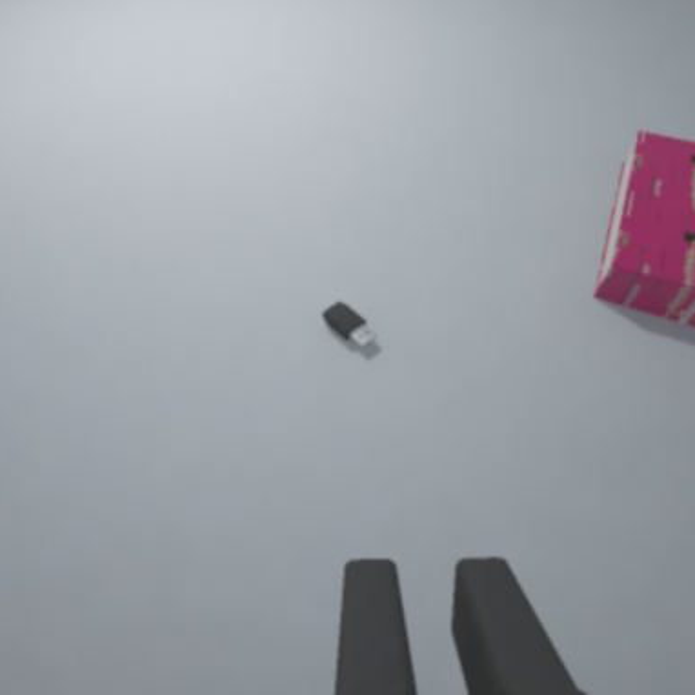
Between the point at [250, 361] and the point at [210, 317], the end-of-arm tool is nearest to the point at [250, 361].
Measured from the fingertips, the USB stick is 22.7 centimetres away.
The remaining forward travel before the fingers are even with the point at [173, 364] is 21.5 centimetres.
To bring the tool in line with the point at [173, 364], nudge it left.
